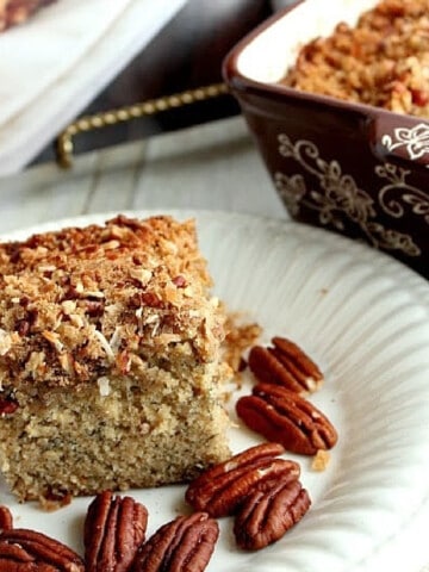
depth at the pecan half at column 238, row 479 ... 50.8 cm
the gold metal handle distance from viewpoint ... 69.2 cm
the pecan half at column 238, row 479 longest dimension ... 3.3 cm
